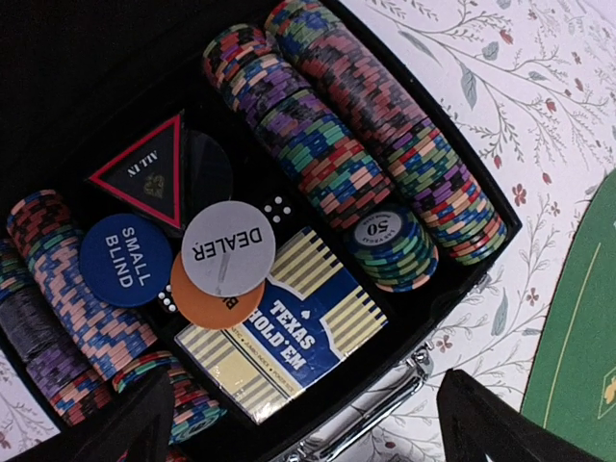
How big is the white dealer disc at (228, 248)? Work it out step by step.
Actual size ≈ 4.6 cm
Opposite edges: (228, 201), (228, 296)
Size in the image = 296 - 201 = 95 px
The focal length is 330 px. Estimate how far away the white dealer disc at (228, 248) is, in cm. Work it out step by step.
Distance = focal length * actual size / size in the image = 330 * 4.6 / 95 = 16.0 cm
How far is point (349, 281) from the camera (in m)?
0.159
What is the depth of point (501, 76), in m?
0.218
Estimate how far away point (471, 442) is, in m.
0.075
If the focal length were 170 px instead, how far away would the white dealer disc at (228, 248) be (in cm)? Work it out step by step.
Distance = focal length * actual size / size in the image = 170 * 4.6 / 95 = 8.2 cm
